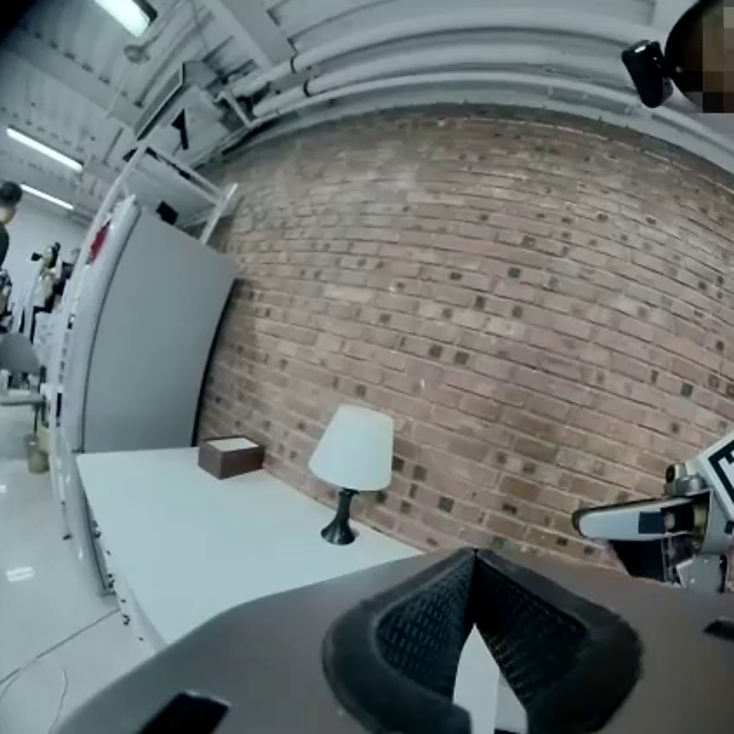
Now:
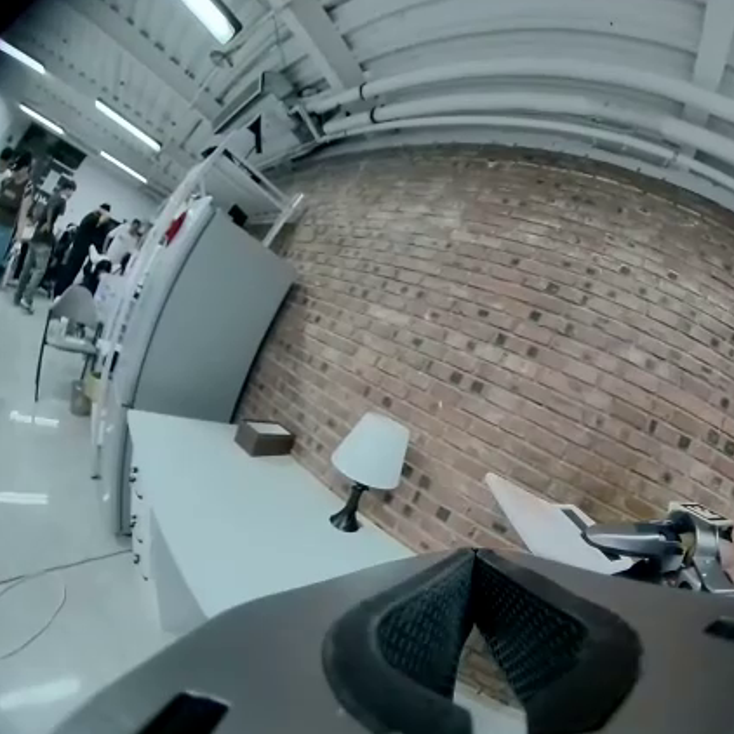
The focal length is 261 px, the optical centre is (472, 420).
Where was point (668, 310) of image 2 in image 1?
[652, 255]
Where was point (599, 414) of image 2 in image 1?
[598, 371]
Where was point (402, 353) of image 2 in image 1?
[370, 334]
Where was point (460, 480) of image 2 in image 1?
[458, 464]
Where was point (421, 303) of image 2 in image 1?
[384, 275]
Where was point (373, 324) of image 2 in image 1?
[331, 306]
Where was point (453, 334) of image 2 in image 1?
[425, 304]
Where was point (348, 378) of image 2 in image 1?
[312, 371]
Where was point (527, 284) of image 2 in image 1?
[500, 239]
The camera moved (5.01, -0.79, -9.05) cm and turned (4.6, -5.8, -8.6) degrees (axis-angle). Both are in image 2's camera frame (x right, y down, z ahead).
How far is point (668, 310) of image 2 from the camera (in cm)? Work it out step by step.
Match in image 1: (652, 255)
Lens distortion: too large to triangulate
Depth by eye ≈ 71.1 cm
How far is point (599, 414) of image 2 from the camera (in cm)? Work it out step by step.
Match in image 1: (598, 371)
Lens distortion: too large to triangulate
Depth by eye ≈ 73.3 cm
